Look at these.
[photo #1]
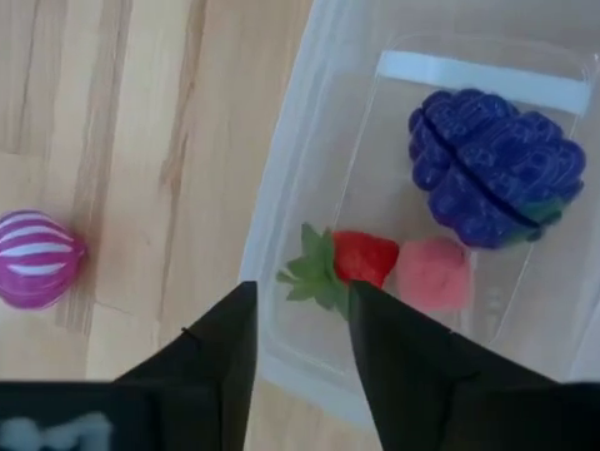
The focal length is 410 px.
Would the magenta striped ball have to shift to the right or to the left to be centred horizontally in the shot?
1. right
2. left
1. right
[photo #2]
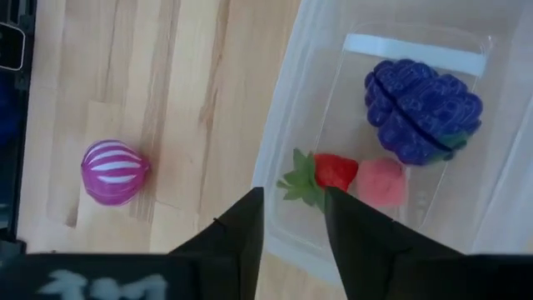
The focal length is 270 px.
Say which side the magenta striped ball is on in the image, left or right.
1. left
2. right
1. left
